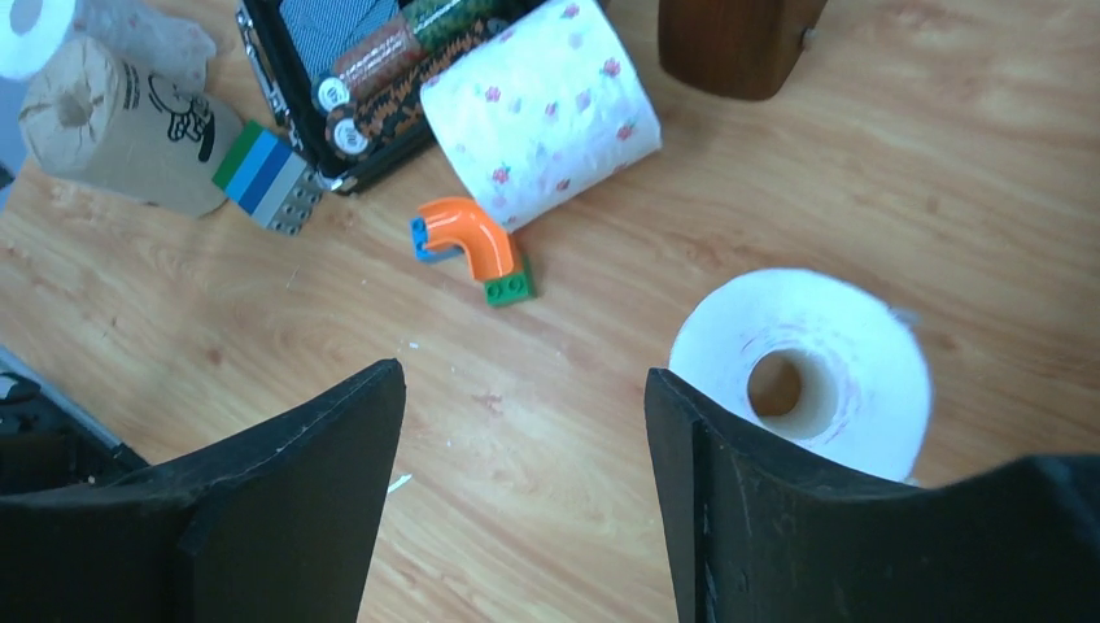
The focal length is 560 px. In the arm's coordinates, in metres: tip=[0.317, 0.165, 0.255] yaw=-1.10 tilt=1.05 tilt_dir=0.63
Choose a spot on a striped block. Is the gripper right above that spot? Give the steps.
Striped block: pixel (265, 175)
Spot straight below the gripper: (636, 386)
Error right in the picture ≈ -0.292 m
Error up in the picture ≈ 0.172 m
Picture right, in the arm's axes = (cos(yaw), sin(yaw)) = (cos(-1.10), sin(-1.10)) = (0.454, -0.891)
Picture up, in the arm's axes = (-sin(yaw), cos(yaw)) = (0.891, 0.454)
Move = error right · picture right + error up · picture up = -0.292 · (0.454, -0.891) + 0.172 · (0.891, 0.454) = (0.021, 0.338) m
Goal = tip + move = (0.317, 0.165) + (0.021, 0.338) = (0.338, 0.503) m
Length of the move = √(0.021² + 0.338²) = 0.339 m
Lined up (within 0.02 m)? 0.339 ≥ 0.02, so no
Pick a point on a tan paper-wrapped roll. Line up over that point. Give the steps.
Tan paper-wrapped roll: pixel (131, 136)
Spot straight below the gripper: (636, 386)
Error right in the picture ≈ -0.348 m
Error up in the picture ≈ 0.183 m
Picture right, in the arm's axes = (cos(yaw), sin(yaw)) = (cos(-1.10), sin(-1.10)) = (0.454, -0.891)
Picture up, in the arm's axes = (-sin(yaw), cos(yaw)) = (0.891, 0.454)
Move = error right · picture right + error up · picture up = -0.348 · (0.454, -0.891) + 0.183 · (0.891, 0.454) = (0.005, 0.393) m
Goal = tip + move = (0.317, 0.165) + (0.005, 0.393) = (0.322, 0.558) m
Length of the move = √(0.005² + 0.393²) = 0.393 m
Lined up already (within 0.02 m)? 0.393 ≥ 0.02, so no
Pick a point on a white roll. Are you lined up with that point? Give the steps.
White roll: pixel (789, 312)
Spot straight below the gripper: (636, 386)
Error right in the picture ≈ 0.083 m
Error up in the picture ≈ 0.031 m
Picture right, in the arm's axes = (cos(yaw), sin(yaw)) = (cos(-1.10), sin(-1.10)) = (0.454, -0.891)
Picture up, in the arm's axes = (-sin(yaw), cos(yaw)) = (0.891, 0.454)
Move = error right · picture right + error up · picture up = 0.083 · (0.454, -0.891) + 0.031 · (0.891, 0.454) = (0.065, -0.060) m
Goal = tip + move = (0.317, 0.165) + (0.065, -0.060) = (0.382, 0.105) m
Length of the move = √(0.065² + (-0.060)²) = 0.088 m
Lined up (within 0.02 m)? 0.088 ≥ 0.02, so no
